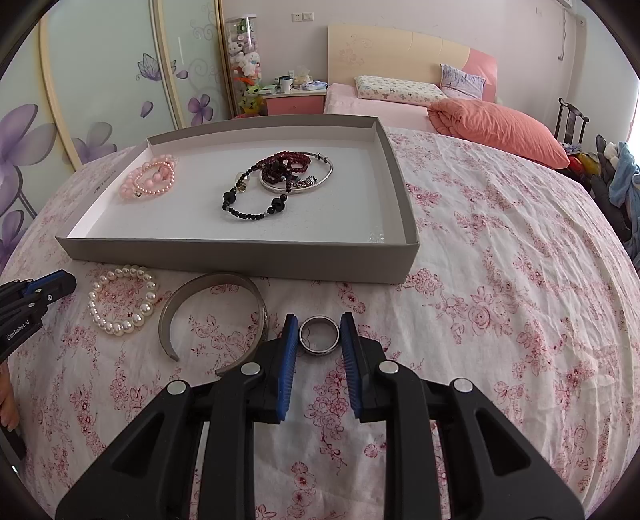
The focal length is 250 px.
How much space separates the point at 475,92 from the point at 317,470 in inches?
91.75

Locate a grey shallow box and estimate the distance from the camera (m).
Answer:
(241, 257), 0.131 m

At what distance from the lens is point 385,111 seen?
3.936 ft

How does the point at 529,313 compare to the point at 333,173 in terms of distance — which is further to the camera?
the point at 333,173

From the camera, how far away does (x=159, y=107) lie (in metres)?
1.00

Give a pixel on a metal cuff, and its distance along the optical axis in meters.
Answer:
(212, 316), 0.133 meters

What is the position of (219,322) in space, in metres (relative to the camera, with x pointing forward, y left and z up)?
(0.131, 0.057, -0.036)

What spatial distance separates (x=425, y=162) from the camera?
0.801 feet

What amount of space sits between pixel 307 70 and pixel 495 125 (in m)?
1.50

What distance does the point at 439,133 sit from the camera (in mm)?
1042

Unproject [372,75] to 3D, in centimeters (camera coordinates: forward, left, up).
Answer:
(154.8, -42.5, 148.8)

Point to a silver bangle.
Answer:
[279,181]

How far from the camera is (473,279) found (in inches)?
5.69

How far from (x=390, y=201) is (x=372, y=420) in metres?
0.15

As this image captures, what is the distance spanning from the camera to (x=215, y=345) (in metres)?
0.12

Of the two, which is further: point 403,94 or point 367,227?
point 403,94

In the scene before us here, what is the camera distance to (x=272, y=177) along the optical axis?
21.4cm

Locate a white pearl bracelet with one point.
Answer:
(121,300)

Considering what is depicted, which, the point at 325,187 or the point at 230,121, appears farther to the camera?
the point at 230,121

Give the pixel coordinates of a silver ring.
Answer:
(318, 335)

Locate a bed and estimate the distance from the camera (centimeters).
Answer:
[460,107], 80.5 centimeters

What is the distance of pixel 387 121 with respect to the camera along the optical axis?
1.10 metres

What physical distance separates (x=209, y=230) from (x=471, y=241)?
20.5cm
